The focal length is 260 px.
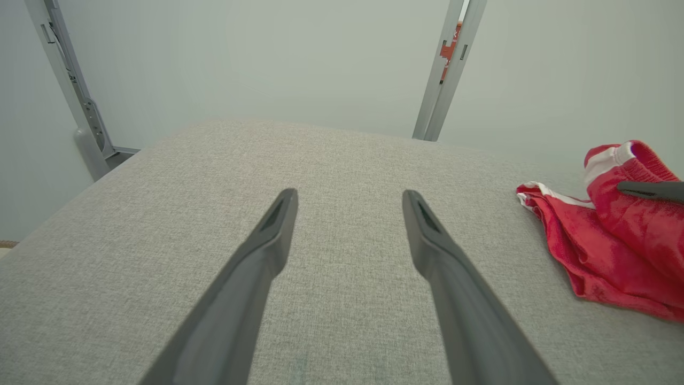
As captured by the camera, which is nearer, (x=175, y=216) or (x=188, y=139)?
(x=175, y=216)

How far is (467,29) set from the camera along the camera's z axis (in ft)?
1.98

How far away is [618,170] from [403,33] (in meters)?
0.53

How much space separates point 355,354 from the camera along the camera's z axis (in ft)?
0.55

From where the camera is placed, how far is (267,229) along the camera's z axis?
0.08m

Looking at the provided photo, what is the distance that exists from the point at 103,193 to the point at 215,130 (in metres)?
0.17

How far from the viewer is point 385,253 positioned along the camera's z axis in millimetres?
229

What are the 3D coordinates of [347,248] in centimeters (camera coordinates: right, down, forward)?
(0.5, 5.7, 23.0)

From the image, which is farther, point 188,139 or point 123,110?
point 123,110

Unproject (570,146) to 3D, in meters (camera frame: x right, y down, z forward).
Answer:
(0.673, -0.110, 0.745)

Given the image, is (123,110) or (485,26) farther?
(123,110)

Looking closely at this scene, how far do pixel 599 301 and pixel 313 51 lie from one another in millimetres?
682

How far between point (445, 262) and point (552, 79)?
0.82 meters

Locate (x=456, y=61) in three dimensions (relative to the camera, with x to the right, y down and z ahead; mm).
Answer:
(287, -307, 645)

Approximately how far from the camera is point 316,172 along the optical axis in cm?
31.7

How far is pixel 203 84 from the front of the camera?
711mm

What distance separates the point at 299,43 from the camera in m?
0.64

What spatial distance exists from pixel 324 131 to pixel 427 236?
0.37 m

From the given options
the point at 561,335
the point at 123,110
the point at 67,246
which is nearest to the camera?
the point at 561,335

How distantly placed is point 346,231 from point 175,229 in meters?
0.15

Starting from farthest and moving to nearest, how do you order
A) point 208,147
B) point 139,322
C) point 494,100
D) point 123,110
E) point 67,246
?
point 123,110, point 494,100, point 208,147, point 67,246, point 139,322

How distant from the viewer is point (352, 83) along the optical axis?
0.69m

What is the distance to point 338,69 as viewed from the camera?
67.0cm
